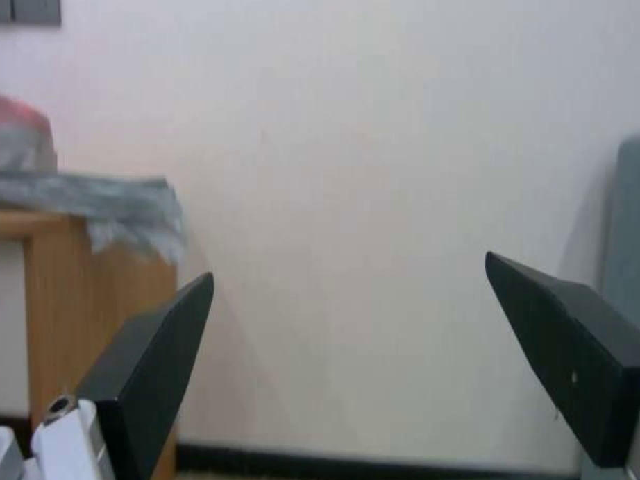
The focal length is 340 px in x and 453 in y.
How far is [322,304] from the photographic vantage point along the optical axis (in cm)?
68.0

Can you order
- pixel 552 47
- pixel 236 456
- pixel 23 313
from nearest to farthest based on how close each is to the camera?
pixel 23 313
pixel 552 47
pixel 236 456

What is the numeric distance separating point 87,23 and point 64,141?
177mm

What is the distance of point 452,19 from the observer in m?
0.610

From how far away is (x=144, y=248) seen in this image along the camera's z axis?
0.414m

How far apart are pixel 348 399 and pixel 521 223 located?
432mm

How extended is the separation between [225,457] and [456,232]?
59.2 cm

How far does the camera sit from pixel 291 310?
0.684m

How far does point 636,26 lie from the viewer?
1.947 feet

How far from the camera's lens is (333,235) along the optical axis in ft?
2.176

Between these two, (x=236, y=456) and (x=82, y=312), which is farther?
(x=236, y=456)

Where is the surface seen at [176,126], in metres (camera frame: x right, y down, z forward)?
(-0.278, -0.165, 0.656)

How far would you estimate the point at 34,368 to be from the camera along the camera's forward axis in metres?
0.370

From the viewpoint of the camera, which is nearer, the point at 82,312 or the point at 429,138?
the point at 82,312

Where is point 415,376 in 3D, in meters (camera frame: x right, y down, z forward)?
(0.195, 0.209, 0.686)

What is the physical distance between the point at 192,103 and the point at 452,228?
1.747ft

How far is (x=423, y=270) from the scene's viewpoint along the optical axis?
0.662 meters

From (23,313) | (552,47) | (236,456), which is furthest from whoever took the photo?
(236,456)

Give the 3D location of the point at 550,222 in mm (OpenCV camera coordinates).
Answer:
(444, -25, 638)

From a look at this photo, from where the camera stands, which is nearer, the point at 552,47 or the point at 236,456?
the point at 552,47

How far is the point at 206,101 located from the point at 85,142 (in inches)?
9.98

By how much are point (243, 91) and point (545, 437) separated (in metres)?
0.806

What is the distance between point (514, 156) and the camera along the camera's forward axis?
2.065 ft
